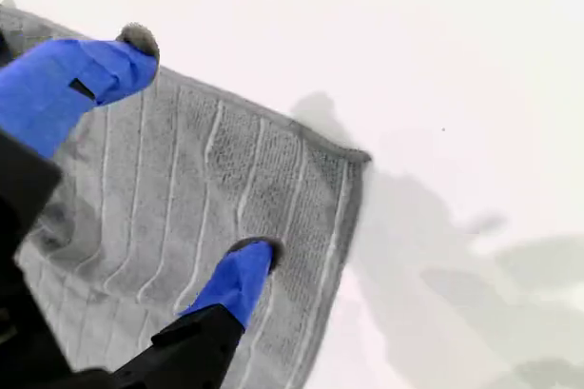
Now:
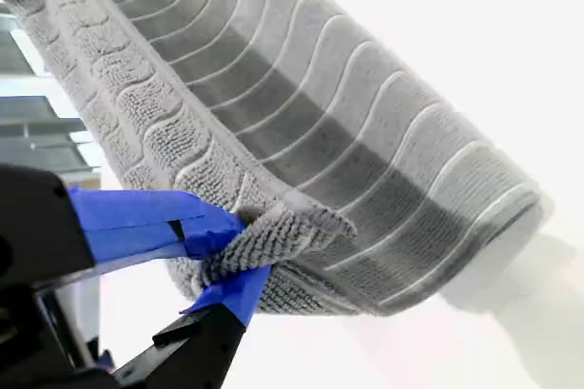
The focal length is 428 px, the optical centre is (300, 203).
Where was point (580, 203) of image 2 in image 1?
[376, 339]
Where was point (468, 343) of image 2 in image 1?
out of view
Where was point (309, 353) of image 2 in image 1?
out of view
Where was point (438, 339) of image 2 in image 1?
out of view
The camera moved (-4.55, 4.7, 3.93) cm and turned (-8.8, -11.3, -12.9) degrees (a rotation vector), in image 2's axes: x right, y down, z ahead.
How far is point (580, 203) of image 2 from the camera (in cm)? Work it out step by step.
Match in image 1: (376, 339)
Lens distortion: small
Corrected for the turn = (376, 339) rotated by (8.8, 11.3, 12.9) degrees = (436, 298)
Shift in x = 436 − 580 = -144 px
Pixels from centre = 436 − 300 = 136 px
Depth = (focal length × move right − pixels from centre × move ahead) / shift = (428 × (-4.55) − 136 × 3.93) / (-144) = (-1947.4 − 534.48) / (-144) = -2481.88 / (-144) = 17.2 cm
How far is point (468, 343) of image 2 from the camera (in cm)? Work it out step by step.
Match in image 1: out of view, so can't triangulate
Depth ≈ 22.2 cm
